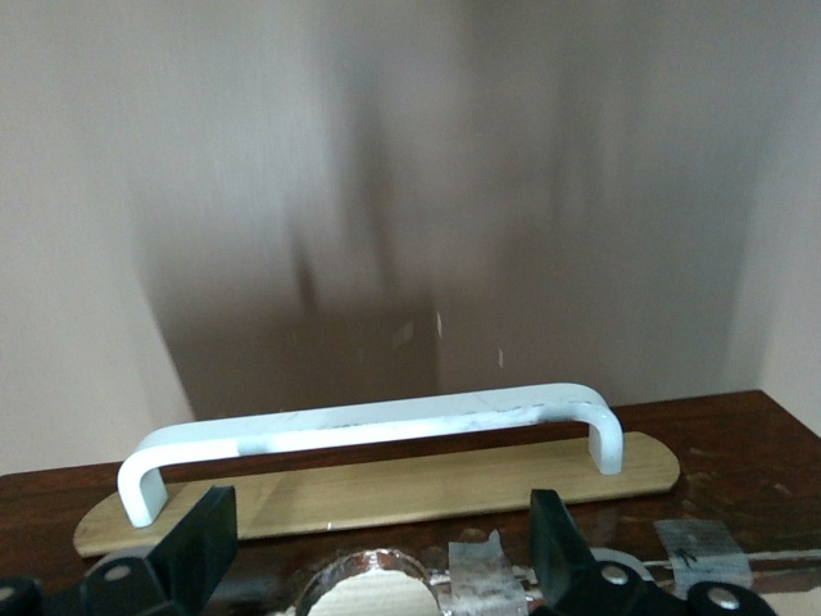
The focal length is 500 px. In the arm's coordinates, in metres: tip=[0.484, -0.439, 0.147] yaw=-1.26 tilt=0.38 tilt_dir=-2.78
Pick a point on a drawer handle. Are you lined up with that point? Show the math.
Drawer handle: at (371, 430)
Going straight down, the gripper lands at: (390, 300)
Gap right in the image ≈ -0.003 m
Gap up in the image ≈ 0.019 m, ignoring height (the point only appears below the landing spot because of the viewpoint)
Image right, in the arm's axes = (cos(yaw), sin(yaw)) = (cos(-1.26), sin(-1.26)) = (0.306, -0.952)
Image up, in the arm's axes = (-sin(yaw), cos(yaw)) = (0.952, 0.306)
Move = gap right × image right + gap up × image up = -0.003 × (0.306, -0.952) + 0.019 × (0.952, 0.306) = (0.017, 0.009) m
Target = tip + move = (0.484, -0.439) + (0.017, 0.009) = (0.501, -0.430) m
Distance to move = √(0.017² + 0.009²) = 0.019 m
Lined up (within 0.02 m)? 0.019 < 0.02, so yes
